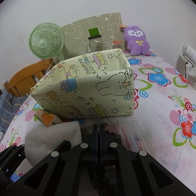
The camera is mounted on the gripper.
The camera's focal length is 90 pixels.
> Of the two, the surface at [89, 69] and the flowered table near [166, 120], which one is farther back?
the surface at [89, 69]
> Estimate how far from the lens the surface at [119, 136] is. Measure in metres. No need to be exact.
roughly 0.14 m
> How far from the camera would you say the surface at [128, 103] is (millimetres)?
roughly 151 mm
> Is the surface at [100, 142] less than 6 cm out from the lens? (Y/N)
N
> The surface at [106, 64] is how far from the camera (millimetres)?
roughly 252 mm
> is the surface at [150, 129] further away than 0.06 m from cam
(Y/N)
Y
